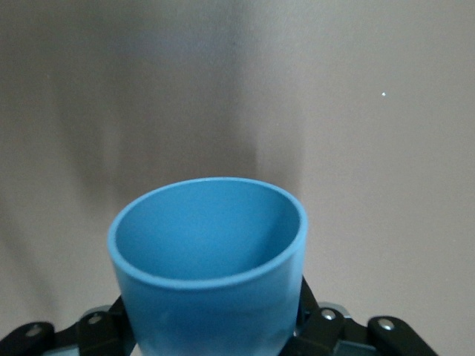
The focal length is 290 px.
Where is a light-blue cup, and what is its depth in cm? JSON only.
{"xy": [206, 251], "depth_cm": 15.3}
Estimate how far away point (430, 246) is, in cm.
20.7
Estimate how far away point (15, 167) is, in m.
0.17
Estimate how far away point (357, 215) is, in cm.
19.7
